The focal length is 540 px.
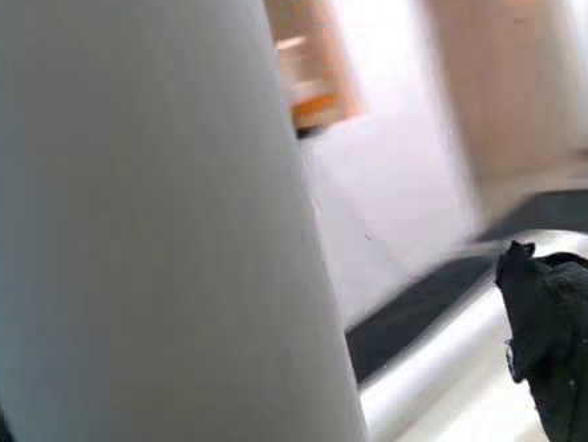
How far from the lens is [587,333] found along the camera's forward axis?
0.072 meters

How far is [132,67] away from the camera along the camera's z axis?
0.122 ft

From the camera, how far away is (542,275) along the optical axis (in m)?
0.083

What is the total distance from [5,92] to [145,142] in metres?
0.010

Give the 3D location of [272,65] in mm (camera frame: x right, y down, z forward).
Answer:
(-2, -14, 47)

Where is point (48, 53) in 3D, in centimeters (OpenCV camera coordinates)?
(-1.7, -1.2, 3.7)

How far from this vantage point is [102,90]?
37 millimetres

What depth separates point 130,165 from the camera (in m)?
0.038

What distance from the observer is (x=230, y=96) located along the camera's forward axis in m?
0.041

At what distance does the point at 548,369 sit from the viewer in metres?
0.078

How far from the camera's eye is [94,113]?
37 millimetres

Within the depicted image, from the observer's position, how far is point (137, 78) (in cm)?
3.7

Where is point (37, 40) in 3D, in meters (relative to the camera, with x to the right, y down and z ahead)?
(-0.018, -0.012, 0.037)
